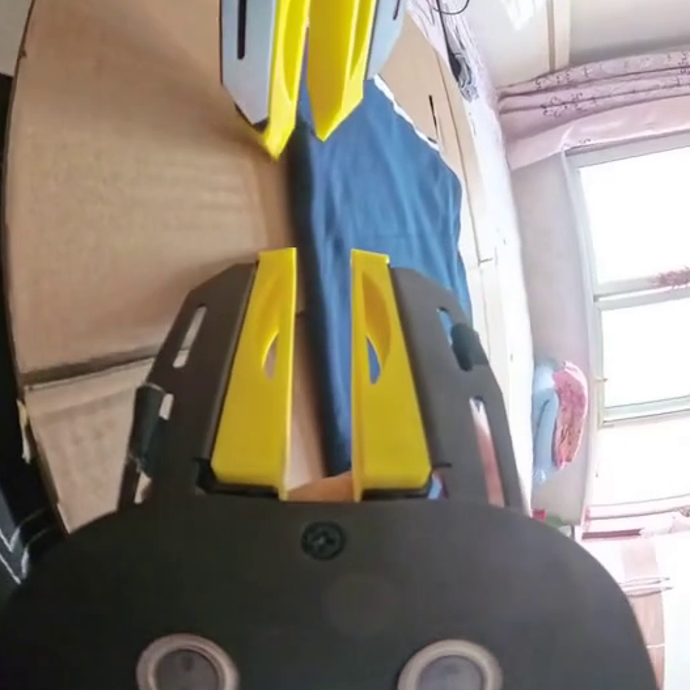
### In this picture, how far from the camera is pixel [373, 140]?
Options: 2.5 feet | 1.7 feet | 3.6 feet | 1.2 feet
1.7 feet

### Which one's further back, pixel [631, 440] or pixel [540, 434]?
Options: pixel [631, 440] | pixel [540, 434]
pixel [631, 440]

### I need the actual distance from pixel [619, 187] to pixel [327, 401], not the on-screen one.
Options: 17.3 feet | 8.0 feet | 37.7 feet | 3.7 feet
17.3 feet

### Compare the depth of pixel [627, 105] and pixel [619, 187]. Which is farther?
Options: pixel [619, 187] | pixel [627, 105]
pixel [619, 187]

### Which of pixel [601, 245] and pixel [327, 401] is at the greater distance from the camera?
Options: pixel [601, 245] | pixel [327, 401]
pixel [601, 245]

